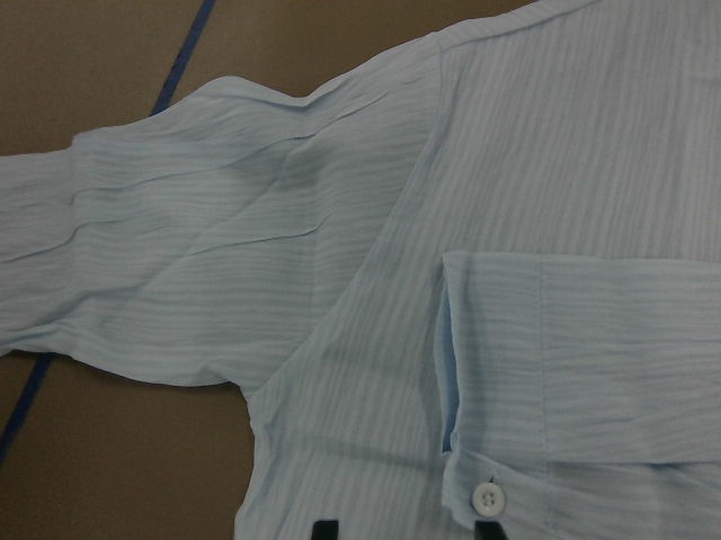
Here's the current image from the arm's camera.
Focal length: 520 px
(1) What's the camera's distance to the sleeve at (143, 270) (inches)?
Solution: The depth is 11 inches.
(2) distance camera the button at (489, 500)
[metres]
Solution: I'd say 0.21 metres.
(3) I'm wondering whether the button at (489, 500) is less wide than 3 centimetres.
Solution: yes
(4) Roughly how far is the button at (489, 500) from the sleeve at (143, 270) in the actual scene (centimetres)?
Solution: About 21 centimetres.
